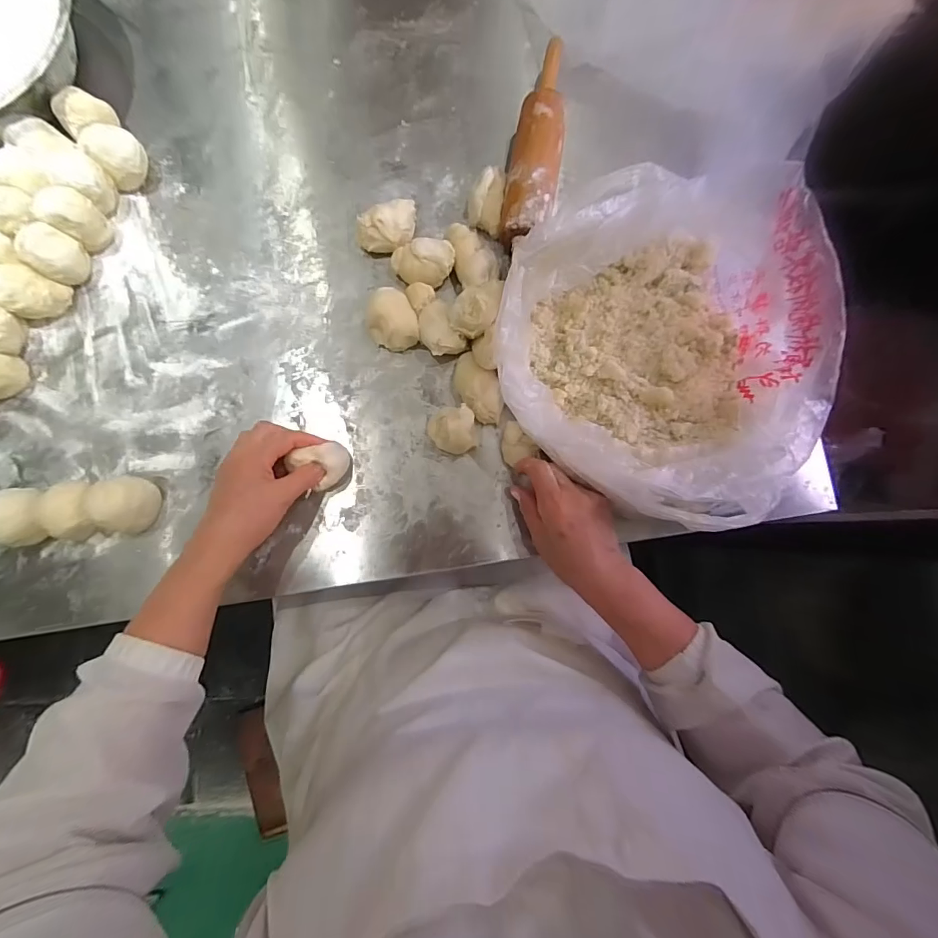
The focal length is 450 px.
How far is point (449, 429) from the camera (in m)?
0.44
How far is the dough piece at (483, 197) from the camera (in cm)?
50.4
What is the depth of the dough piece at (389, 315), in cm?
48.1
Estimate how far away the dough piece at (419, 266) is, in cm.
48.9
